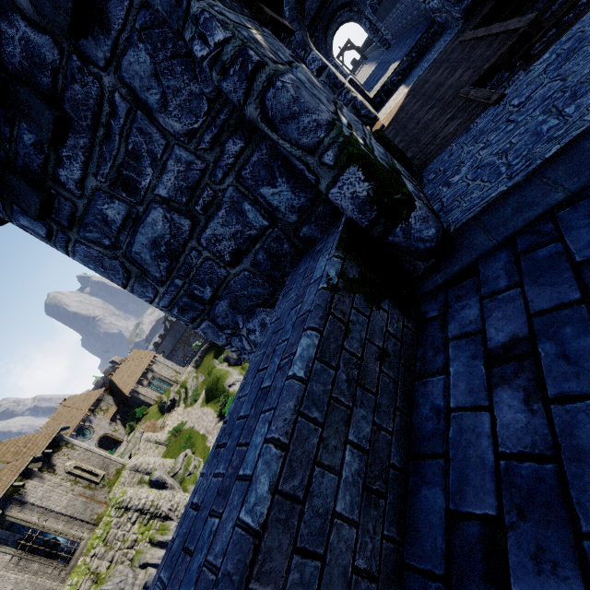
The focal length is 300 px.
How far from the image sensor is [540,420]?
61.0 inches

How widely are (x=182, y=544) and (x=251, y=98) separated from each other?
3122 mm

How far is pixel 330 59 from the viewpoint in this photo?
58.2 ft

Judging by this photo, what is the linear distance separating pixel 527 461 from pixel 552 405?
12.5 inches

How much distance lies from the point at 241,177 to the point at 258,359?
1801 mm

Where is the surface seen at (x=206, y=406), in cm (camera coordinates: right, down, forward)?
(-935, 1180, 3134)

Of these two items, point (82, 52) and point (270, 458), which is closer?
point (270, 458)

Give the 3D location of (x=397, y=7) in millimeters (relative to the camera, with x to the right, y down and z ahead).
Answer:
(4032, -11263, 11570)

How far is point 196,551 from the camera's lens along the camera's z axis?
1.57 meters

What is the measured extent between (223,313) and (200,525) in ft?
8.92

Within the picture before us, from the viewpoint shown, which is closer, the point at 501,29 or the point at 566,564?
the point at 566,564

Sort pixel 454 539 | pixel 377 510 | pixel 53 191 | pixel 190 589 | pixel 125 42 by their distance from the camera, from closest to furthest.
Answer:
pixel 190 589
pixel 454 539
pixel 377 510
pixel 125 42
pixel 53 191

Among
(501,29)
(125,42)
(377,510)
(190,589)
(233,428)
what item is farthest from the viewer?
(501,29)

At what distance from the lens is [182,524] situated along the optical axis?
1.91 m

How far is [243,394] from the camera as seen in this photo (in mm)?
2369

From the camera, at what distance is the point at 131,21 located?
2332 mm

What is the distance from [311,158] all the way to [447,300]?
1.72 metres

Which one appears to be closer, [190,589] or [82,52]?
[190,589]

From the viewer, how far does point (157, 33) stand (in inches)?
92.7

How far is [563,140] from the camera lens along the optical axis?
2.44 m

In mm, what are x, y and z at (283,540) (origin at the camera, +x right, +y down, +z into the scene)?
(-55, 1167, 1401)

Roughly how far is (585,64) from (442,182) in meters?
1.50

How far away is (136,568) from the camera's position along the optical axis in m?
17.8
